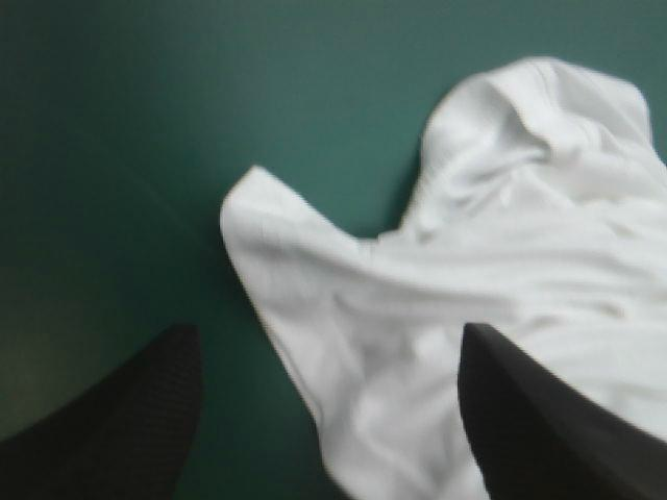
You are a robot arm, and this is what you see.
Question: Which one is closer up, the point at (488, 418) or the T-shirt at pixel (500, 260)?
Answer: point at (488, 418)

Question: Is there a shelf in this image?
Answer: No.

